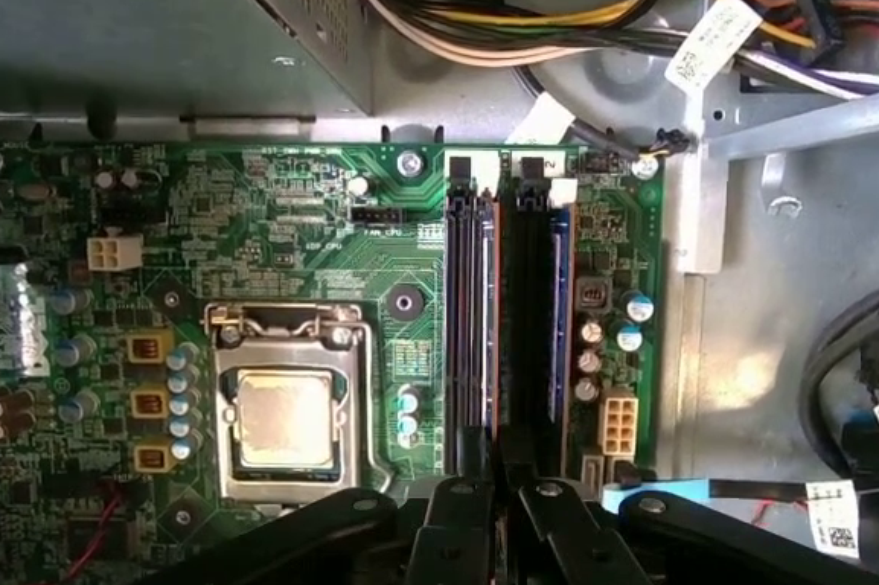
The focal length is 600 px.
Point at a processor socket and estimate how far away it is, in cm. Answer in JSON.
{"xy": [285, 412], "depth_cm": 19.2}
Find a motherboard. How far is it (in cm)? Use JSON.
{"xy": [218, 335], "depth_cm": 19.1}
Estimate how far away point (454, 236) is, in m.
0.17
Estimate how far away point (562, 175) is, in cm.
18.5
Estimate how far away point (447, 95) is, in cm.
19.2
